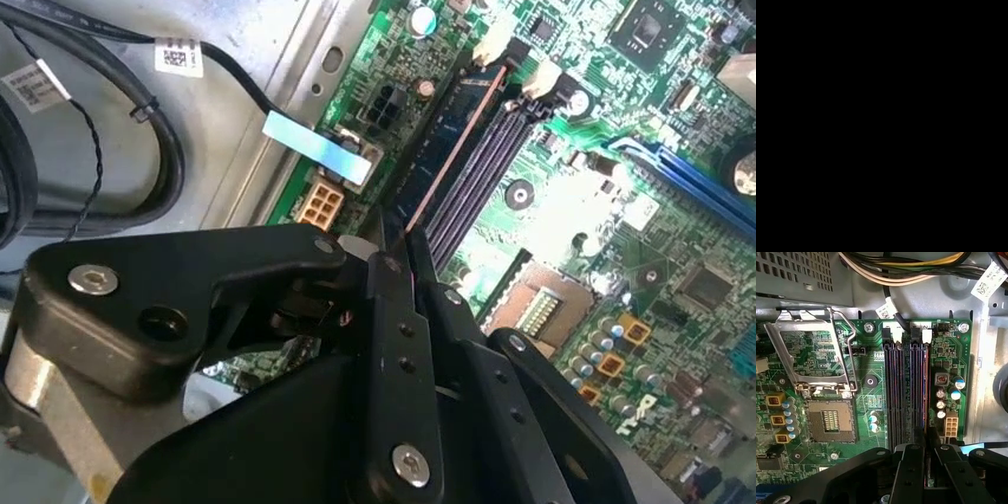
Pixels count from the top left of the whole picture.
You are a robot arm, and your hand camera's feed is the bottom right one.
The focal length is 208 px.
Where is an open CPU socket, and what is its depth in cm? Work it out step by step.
Location: (829, 420)
Edge pixels: (808, 421), (853, 421)
Size in pixels = 853 - 808 = 45 px
Real size: about 3.9 cm
Distance from the camera = focal length * real size / size in pixels = 208 * 3.9 / 45 = 18.0 cm
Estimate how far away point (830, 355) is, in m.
0.165
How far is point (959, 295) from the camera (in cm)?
15.9
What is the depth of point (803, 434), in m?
0.188
